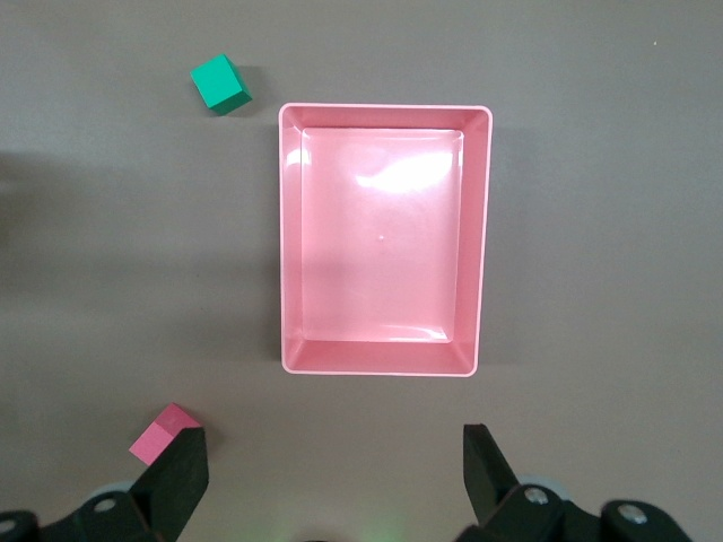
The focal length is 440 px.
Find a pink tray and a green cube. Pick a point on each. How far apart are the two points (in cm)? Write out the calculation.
Pink tray: at (385, 181), depth ≈ 59.5 cm
Green cube: at (221, 87), depth ≈ 53.2 cm
Difference in the image plane ≈ 22.8 cm
Depth difference = 59.5 − 53.2 = 6.3 cm
Straight-line distance = √(difference in the image plane² + depth difference²) = √(22.8² + 6.3²) = 23.7 cm
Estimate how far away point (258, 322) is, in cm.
63.3
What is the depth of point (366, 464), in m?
0.670
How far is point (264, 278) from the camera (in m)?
0.622
